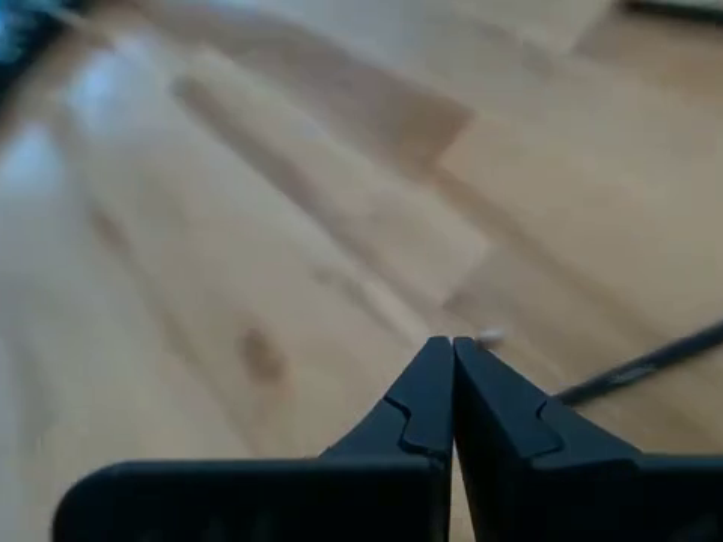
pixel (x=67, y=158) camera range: 0.412 m
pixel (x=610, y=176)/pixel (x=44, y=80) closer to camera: pixel (x=610, y=176)
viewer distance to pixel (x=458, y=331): 0.191 m
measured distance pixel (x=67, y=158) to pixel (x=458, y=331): 0.368 m
